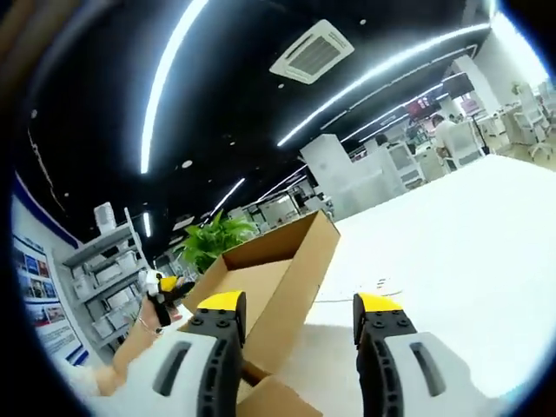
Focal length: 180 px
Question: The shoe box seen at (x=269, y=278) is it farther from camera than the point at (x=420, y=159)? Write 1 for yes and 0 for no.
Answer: 0

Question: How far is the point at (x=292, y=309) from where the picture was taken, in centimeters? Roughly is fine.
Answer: 12 cm

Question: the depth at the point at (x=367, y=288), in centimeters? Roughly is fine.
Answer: 28 cm

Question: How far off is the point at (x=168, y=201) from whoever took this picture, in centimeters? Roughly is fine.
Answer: 362 cm

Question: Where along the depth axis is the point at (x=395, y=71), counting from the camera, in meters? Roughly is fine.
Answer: 2.63 m

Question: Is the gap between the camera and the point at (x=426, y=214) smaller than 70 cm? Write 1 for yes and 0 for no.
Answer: 1

